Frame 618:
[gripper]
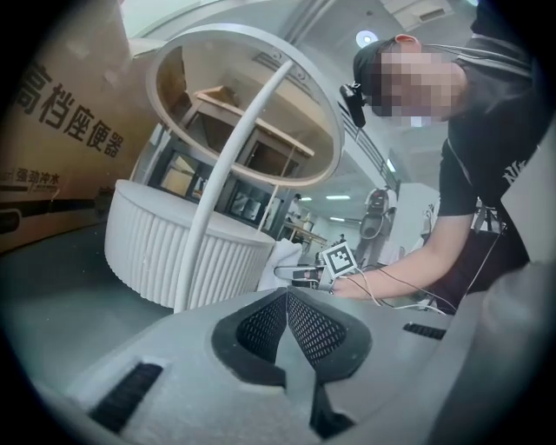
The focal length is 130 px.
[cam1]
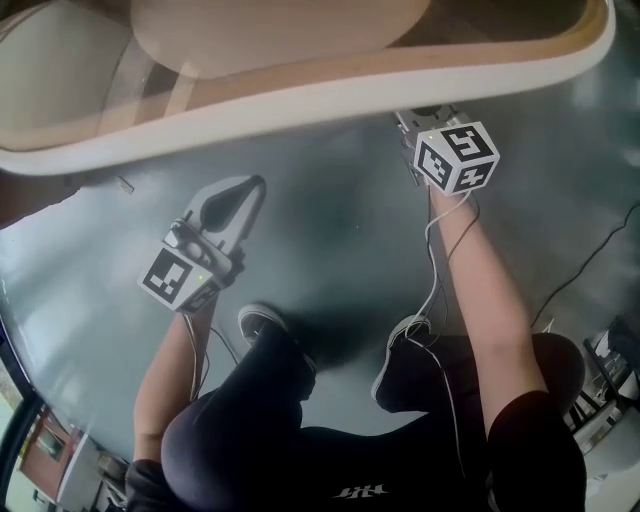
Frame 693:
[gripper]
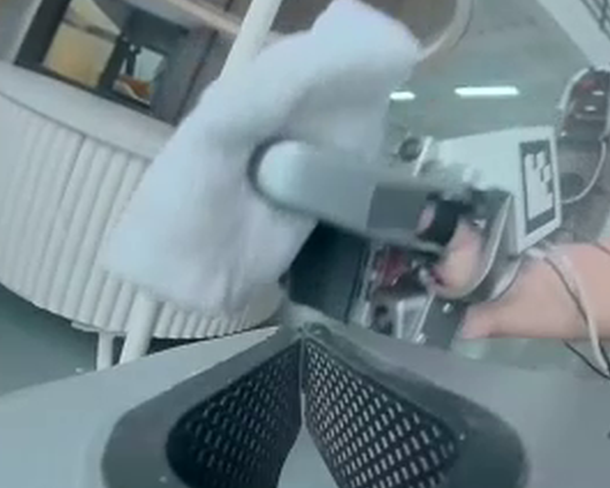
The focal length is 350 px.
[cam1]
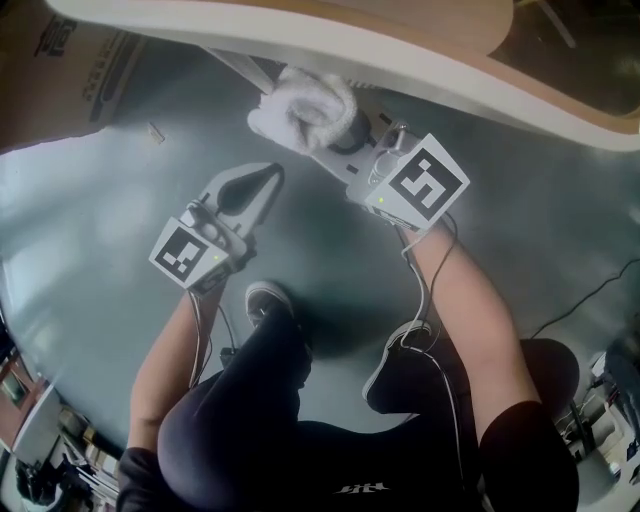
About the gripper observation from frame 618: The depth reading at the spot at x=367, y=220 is 5.9 feet.
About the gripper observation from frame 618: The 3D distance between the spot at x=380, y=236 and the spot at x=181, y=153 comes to 7.8 feet.
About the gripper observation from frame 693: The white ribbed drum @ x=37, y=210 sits 0.6 feet from the camera.
